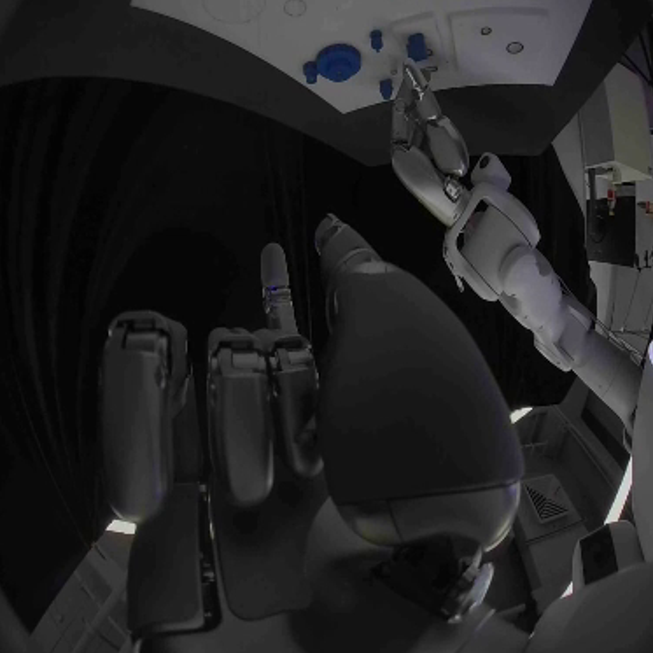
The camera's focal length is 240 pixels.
Query: Next: the spot at pixel 205,154 or the spot at pixel 529,394, which is closer to the camera?
Result: the spot at pixel 205,154
Query: Would you say the spot at pixel 209,72 lies more than 40 cm from where the camera is? Write 1 for yes and 0 for no.
Result: 0
Query: closer one? the spot at pixel 149,259 / the spot at pixel 272,63
Result: the spot at pixel 272,63
Query: How far off is the spot at pixel 499,359 from whoever took this picture? Give it in centimeters.
Result: 106.9 cm
Query: Camera-to-spot at pixel 217,151 range? Give it in centimeters.
Result: 64.1 cm
